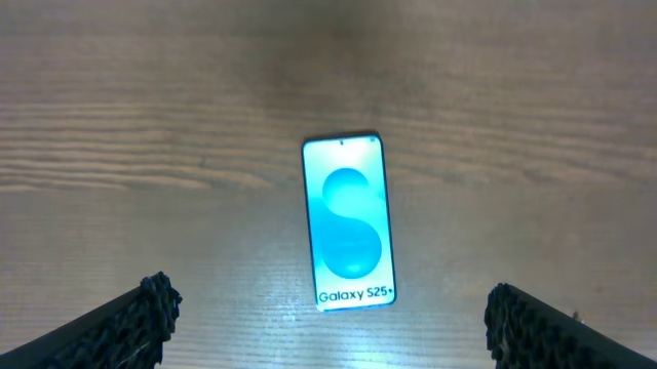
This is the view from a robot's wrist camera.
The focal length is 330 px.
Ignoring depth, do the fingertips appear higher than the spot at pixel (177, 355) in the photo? yes
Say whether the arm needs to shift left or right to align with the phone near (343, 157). right
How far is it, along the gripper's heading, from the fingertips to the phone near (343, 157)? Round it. 21 cm
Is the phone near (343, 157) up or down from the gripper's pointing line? down
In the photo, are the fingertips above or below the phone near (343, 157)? below
